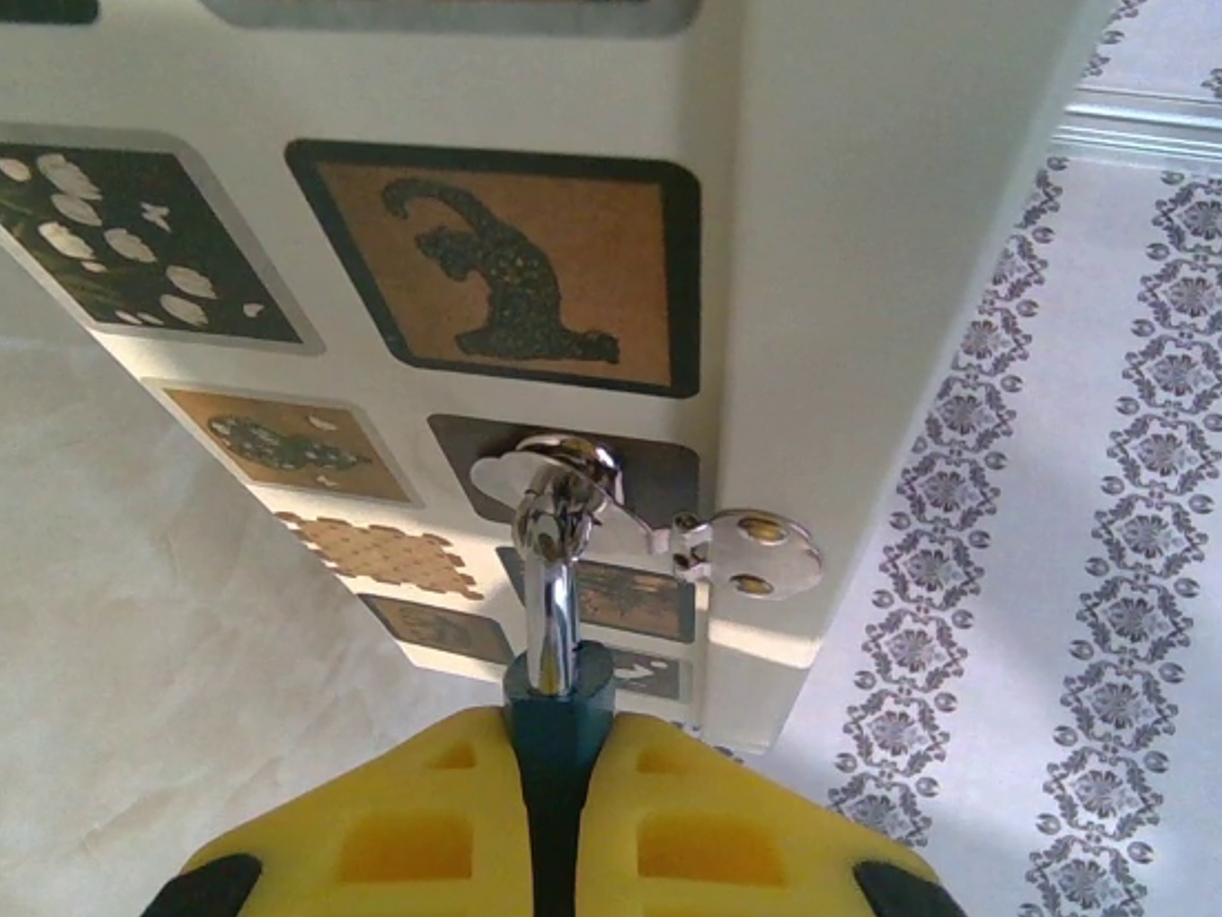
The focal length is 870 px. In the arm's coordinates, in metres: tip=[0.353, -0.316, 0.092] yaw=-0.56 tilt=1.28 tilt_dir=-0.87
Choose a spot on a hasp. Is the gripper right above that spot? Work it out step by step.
Hasp: at (751, 552)
Where the gripper would land: (5, 594)
Error right in the picture ≈ 0.025 m
Error up in the picture ≈ 0.013 m
Picture right, in the arm's axes = (cos(yaw), sin(yaw)) = (cos(-0.56), sin(-0.56)) = (0.847, -0.531)
Picture up, in the arm's axes = (-sin(yaw), cos(yaw)) = (0.531, 0.847)
Move = error right × picture right + error up × picture up = 0.025 × (0.847, -0.531) + 0.013 × (0.531, 0.847) = (0.028, -0.002) m
Goal = tip + move = (0.353, -0.316) + (0.028, -0.002) = (0.381, -0.318) m
Length of the move = √(0.028² + (-0.002)²) = 0.028 m
Lined up (within 0.02 m)? 0.028 ≥ 0.02, so no
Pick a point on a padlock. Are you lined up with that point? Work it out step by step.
Padlock: at (558, 689)
Where the gripper would land: (5, 594)
Error right in the picture ≈ -0.001 m
Error up in the picture ≈ 0.016 m (as if seen from straight overhead; perspective puts the point's pixel below the landing spot)
Picture right, in the arm's axes = (cos(yaw), sin(yaw)) = (cos(-0.56), sin(-0.56)) = (0.847, -0.531)
Picture up, in the arm's axes = (-sin(yaw), cos(yaw)) = (0.531, 0.847)
Move = error right × picture right + error up × picture up = -0.001 × (0.847, -0.531) + 0.016 × (0.531, 0.847) = (0.008, 0.014) m
Goal = tip + move = (0.353, -0.316) + (0.008, 0.014) = (0.361, -0.302) m
Length of the move = √(0.008² + 0.014²) = 0.016 m
Lined up (within 0.02 m)? 0.016 < 0.02, so yes
